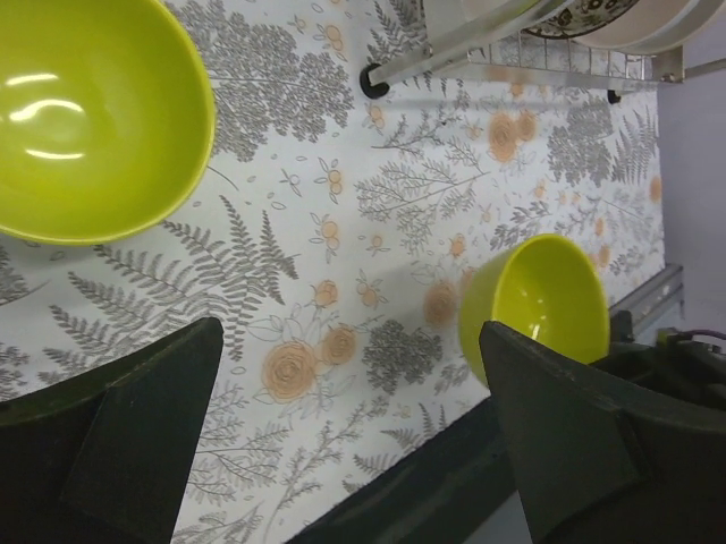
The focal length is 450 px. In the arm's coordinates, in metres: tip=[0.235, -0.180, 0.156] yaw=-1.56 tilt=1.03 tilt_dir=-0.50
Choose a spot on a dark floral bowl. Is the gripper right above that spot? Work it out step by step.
Dark floral bowl: pixel (585, 23)
Going straight down, the gripper lands at: (203, 300)
Offset right in the picture ~ 0.231 m
Offset up in the picture ~ 0.191 m
Picture right, in the arm's axes = (cos(yaw), sin(yaw)) = (cos(-1.56), sin(-1.56)) = (0.011, -1.000)
Picture up, in the arm's axes = (-sin(yaw), cos(yaw)) = (1.000, 0.011)
Move = offset right * picture right + offset up * picture up = 0.231 * (0.011, -1.000) + 0.191 * (1.000, 0.011) = (0.194, -0.229) m
New position = tip + move = (0.235, -0.180) + (0.194, -0.229) = (0.429, -0.409) m
Length of the move = sqrt(0.194**2 + (-0.229)**2) = 0.300 m
Lined up (within 0.02 m)? 0.300 >= 0.02, so no
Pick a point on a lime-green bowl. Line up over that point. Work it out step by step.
Lime-green bowl: pixel (540, 288)
Going straight down, the gripper lands at: (203, 300)
Offset right in the picture ~ 0.208 m
Offset up in the picture ~ 0.004 m
Picture right, in the arm's axes = (cos(yaw), sin(yaw)) = (cos(-1.56), sin(-1.56)) = (0.011, -1.000)
Picture up, in the arm's axes = (-sin(yaw), cos(yaw)) = (1.000, 0.011)
Move = offset right * picture right + offset up * picture up = 0.208 * (0.011, -1.000) + 0.004 * (1.000, 0.011) = (0.006, -0.208) m
New position = tip + move = (0.235, -0.180) + (0.006, -0.208) = (0.241, -0.388) m
Length of the move = sqrt(0.006**2 + (-0.208)**2) = 0.208 m
Lined up before the move (within 0.02 m)? 0.208 >= 0.02, so no
